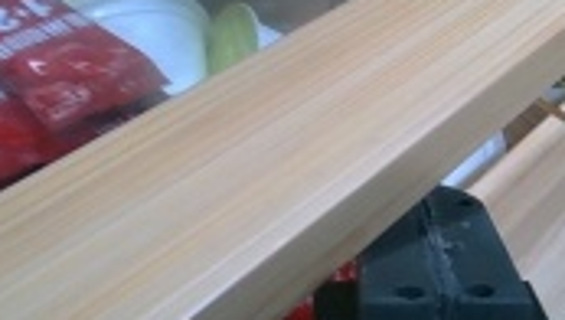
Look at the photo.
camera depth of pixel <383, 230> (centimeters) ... 9
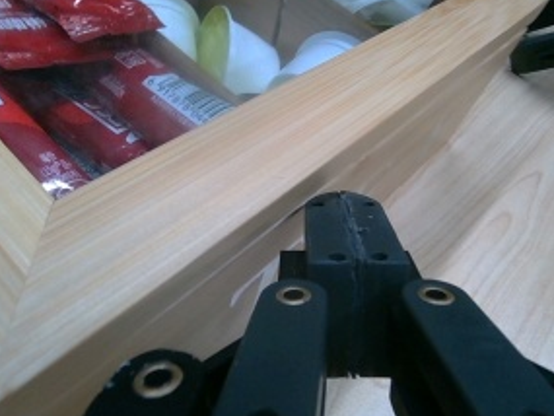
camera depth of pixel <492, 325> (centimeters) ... 6
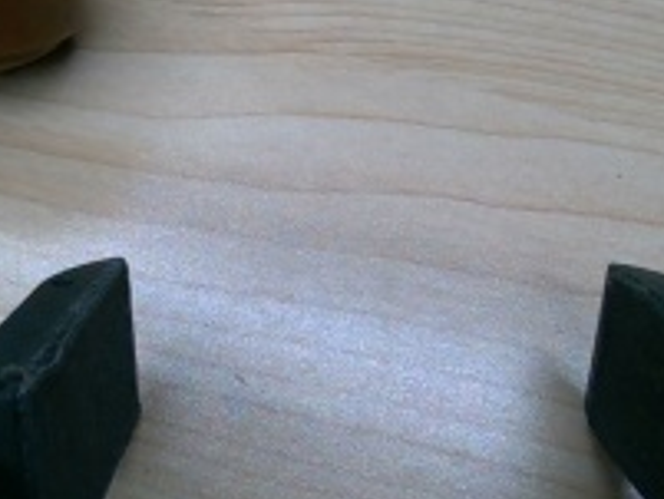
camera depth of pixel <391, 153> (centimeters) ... 13
